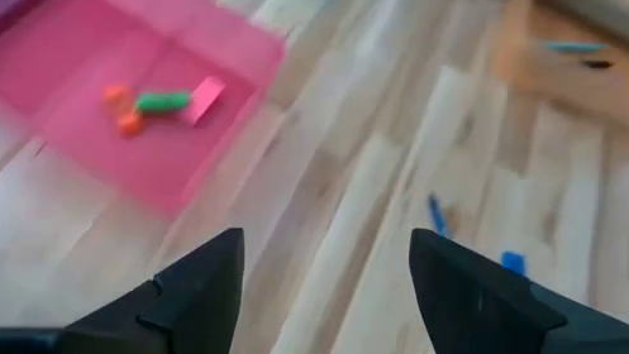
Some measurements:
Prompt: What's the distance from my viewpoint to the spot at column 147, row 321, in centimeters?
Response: around 5.9 cm

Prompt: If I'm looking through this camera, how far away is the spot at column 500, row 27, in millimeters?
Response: around 560 mm

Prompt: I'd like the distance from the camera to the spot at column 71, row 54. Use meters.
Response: around 0.388 m

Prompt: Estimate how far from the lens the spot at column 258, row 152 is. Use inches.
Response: around 15.7 in

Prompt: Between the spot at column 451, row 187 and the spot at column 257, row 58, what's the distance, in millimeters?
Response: around 241 mm

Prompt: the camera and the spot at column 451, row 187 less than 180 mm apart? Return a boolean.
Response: false

